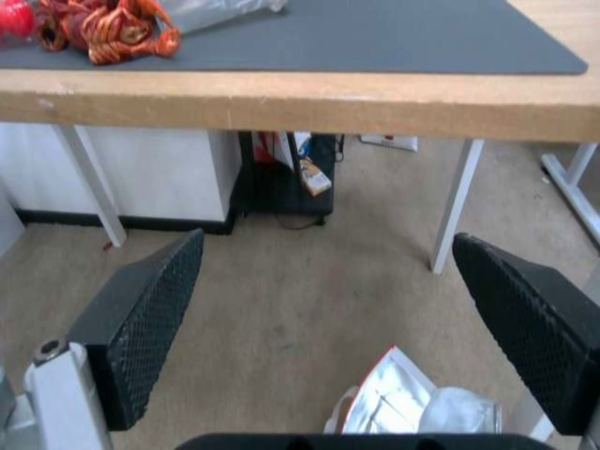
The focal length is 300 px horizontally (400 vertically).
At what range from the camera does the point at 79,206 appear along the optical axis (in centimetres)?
123.9

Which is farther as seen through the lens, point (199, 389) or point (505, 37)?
point (199, 389)

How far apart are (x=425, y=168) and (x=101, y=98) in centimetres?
147.9

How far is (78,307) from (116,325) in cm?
122.5

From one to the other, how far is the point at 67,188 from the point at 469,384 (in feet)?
4.98

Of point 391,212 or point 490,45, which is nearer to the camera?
point 490,45

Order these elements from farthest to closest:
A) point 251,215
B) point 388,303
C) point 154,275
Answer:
point 251,215
point 388,303
point 154,275

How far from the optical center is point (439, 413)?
0.54 m

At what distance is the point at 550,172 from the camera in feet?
4.58

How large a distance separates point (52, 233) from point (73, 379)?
5.108 ft

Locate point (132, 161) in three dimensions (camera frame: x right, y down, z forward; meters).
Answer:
(-0.615, -0.183, 1.094)

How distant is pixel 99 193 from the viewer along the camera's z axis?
109.0 centimetres

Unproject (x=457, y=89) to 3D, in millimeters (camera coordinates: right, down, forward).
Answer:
(110, -74, 212)

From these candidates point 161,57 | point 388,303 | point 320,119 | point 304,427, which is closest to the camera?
point 320,119

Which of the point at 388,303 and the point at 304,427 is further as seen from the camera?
the point at 388,303

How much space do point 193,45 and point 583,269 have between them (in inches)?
54.42

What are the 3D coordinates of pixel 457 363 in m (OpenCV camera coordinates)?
(0.455, 0.296, 0.879)

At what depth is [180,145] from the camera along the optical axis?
1043 millimetres

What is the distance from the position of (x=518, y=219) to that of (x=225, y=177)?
3.968 ft

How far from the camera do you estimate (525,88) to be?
0.679ft

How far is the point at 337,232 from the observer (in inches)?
48.26

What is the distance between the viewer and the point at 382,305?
101.5 centimetres

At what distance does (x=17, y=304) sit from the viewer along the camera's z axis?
3.433ft
